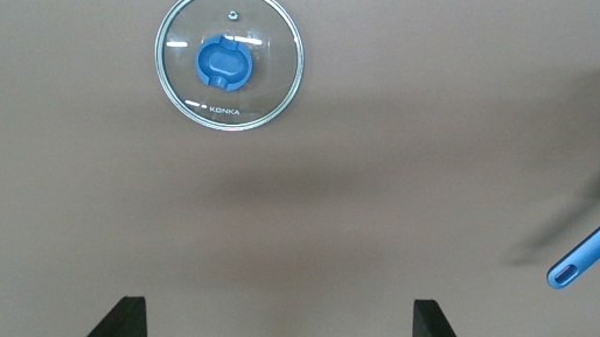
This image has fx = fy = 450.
Q1. what sideways move puts the gripper in line with the blue knob at 222,58 in cm?
A1. 8.7 centimeters left

Q2. How much further along its pointing direction must the tool tip go to reach the level of the blue knob at 222,58 in cm?
A2. 34.4 centimeters

Q3. Q: Based on the wrist camera image, which vertical direction must the end effector shift to point directly at the blue knob at 222,58?
A3. up

